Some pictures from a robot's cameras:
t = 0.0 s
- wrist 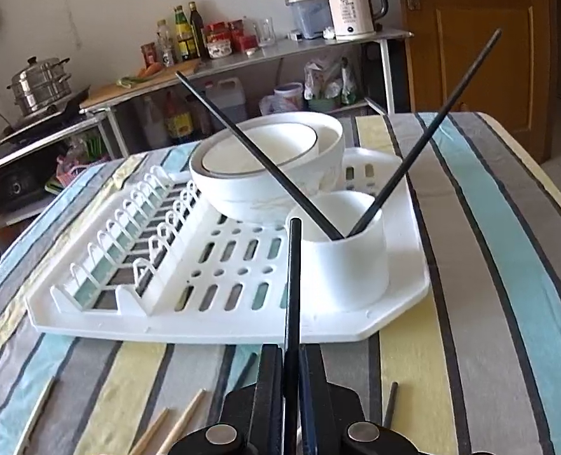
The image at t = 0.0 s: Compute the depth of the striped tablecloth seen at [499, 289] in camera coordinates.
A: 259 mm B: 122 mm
A

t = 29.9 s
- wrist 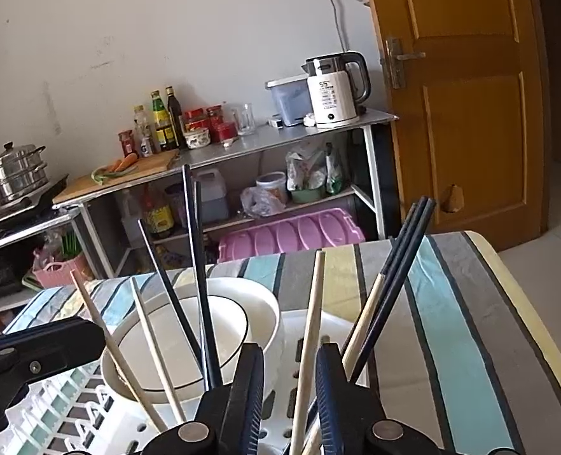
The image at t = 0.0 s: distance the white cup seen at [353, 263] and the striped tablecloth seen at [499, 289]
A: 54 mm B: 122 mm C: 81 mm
B

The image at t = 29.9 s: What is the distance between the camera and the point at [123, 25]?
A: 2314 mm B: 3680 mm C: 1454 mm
C

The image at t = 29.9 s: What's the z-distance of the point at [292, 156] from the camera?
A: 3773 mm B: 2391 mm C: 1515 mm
C

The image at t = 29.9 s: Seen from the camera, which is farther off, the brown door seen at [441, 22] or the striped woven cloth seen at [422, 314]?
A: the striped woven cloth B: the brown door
B

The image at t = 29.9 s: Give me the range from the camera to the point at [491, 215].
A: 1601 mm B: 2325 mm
A

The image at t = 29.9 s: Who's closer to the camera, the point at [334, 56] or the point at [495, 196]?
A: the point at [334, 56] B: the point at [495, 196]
A

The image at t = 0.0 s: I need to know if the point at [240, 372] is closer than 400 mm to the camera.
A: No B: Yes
B

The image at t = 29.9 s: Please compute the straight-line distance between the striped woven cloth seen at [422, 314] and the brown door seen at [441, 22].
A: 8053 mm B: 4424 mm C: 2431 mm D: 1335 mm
D

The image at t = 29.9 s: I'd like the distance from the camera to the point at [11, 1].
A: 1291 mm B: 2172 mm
A

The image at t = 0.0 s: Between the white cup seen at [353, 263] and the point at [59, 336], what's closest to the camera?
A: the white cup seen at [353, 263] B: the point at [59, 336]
A

